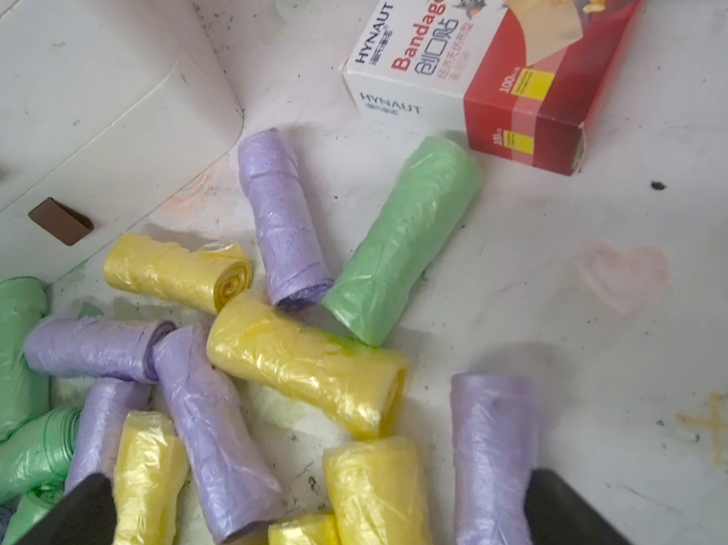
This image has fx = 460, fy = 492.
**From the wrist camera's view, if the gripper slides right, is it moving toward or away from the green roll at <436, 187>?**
toward

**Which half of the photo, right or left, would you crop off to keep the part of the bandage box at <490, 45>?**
left

